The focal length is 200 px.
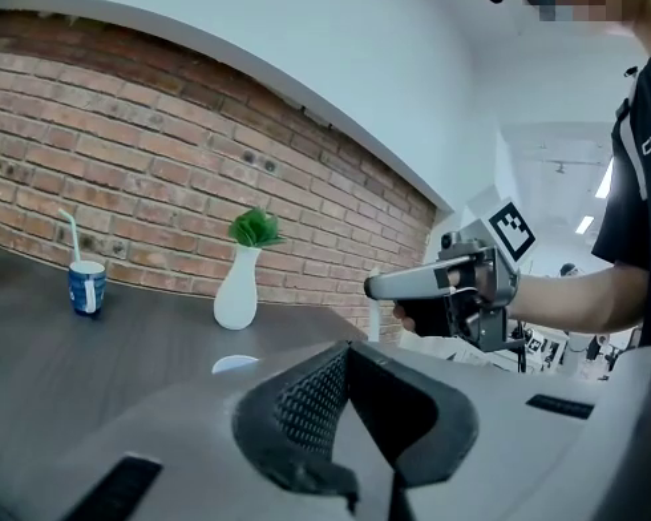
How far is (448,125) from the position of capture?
0.885 m

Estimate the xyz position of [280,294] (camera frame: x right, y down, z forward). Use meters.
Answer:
(-0.163, 0.124, 0.731)

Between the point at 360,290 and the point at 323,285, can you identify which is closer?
the point at 323,285

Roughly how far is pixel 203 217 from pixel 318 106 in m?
0.490

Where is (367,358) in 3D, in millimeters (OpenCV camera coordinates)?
(19, 47, 90)

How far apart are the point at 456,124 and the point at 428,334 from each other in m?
1.372

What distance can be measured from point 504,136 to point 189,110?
6.170 feet

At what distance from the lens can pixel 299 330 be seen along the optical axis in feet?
1.881

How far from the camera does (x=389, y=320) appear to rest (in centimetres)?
115.2

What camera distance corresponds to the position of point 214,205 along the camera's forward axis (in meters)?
0.548

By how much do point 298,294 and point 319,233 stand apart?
0.815 feet

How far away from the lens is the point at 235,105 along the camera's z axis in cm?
49.6

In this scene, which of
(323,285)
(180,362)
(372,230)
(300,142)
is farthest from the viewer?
(372,230)

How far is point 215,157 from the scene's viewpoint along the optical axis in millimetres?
515

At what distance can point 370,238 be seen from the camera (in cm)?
91.5

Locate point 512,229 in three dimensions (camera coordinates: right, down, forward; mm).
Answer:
(190, -30, 153)

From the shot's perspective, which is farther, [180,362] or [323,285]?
[323,285]

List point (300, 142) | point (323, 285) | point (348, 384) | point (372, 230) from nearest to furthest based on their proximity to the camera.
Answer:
point (348, 384), point (300, 142), point (323, 285), point (372, 230)

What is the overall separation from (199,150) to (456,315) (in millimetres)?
696

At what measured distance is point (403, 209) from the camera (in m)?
1.002

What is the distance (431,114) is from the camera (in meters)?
0.782

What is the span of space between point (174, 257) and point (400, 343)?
1342mm

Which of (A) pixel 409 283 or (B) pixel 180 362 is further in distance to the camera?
(B) pixel 180 362
